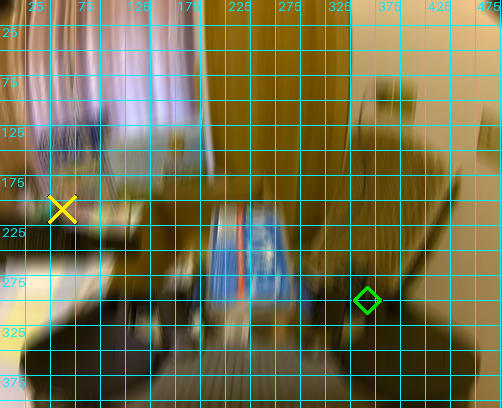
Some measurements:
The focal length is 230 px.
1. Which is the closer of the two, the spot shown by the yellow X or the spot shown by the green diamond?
The spot shown by the green diamond.
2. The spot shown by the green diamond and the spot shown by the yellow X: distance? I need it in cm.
Around 79.2 cm.
